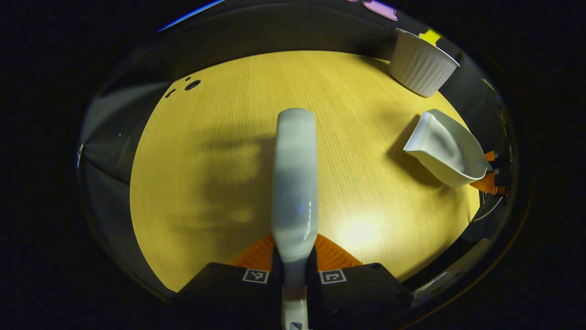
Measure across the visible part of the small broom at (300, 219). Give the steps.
True size ≈ 3.5 cm
Edge pixels: (271, 219), (318, 219)
Size in the image = 318 - 271 = 47 px
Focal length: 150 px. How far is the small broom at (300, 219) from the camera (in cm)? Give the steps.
Distance = focal length × true size / size in the image = 150 × 3.5 / 47 = 11.2 cm
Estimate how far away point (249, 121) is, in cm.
20.9
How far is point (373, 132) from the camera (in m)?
0.197
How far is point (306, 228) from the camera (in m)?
0.098
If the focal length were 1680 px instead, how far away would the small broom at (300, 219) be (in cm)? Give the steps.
Distance = focal length × true size / size in the image = 1680 × 3.5 / 47 = 125.1 cm
